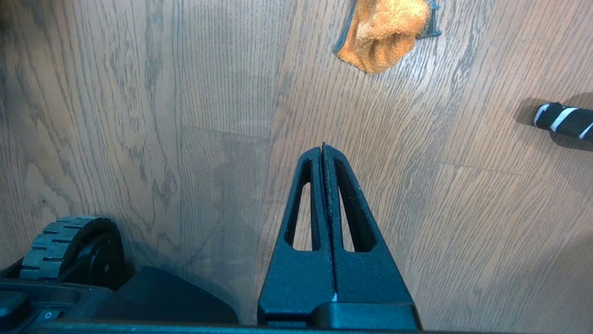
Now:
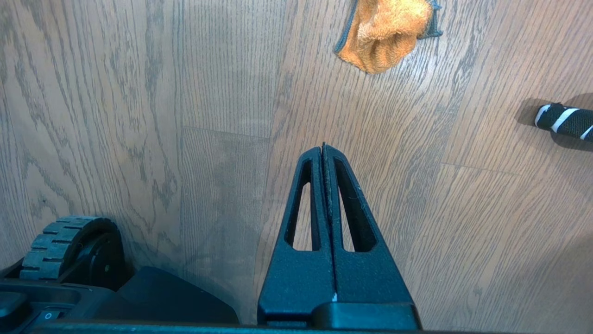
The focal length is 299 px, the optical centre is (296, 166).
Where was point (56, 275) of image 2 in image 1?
[56, 275]
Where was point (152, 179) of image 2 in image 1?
[151, 179]
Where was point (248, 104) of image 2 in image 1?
[248, 104]
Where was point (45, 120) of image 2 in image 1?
[45, 120]
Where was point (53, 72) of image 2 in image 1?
[53, 72]
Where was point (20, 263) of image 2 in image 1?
[20, 263]
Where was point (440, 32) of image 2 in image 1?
[439, 32]
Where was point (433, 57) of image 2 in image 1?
[432, 57]
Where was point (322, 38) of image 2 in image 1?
[321, 38]
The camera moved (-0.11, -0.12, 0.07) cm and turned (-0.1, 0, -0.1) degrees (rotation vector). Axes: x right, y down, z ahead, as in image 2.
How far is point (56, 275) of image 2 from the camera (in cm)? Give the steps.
Match in image 1: (56, 275)
Lens distortion: small
Without the rotation = (56, 275) rotated by (0.1, 0, 0.1) degrees = (56, 274)
Disparity in y = 274 - 275 = -1 px, too small to triangulate
Depth by eye ≈ 36.3 cm
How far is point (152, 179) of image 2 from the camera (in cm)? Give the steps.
Match in image 1: (151, 179)
Lens distortion: small
Without the rotation = (151, 179) rotated by (0.1, 0, 0.1) degrees = (151, 178)
Disparity in x = 151 - 152 = -1 px, too small to triangulate
Depth by eye ≈ 46.2 cm
